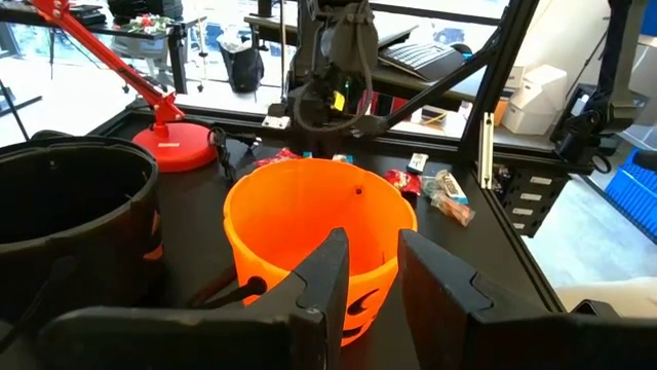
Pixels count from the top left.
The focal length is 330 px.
- the spot at pixel (557, 23) depth (from camera): 2.78 m
- depth to the spot at pixel (151, 248): 0.33 m
- the spot at pixel (368, 311) depth from viewpoint: 0.27 m
- the spot at pixel (627, 169) z-depth: 2.21 m
- dist the spot at pixel (627, 169) to the spot at pixel (620, 160): 0.65 m
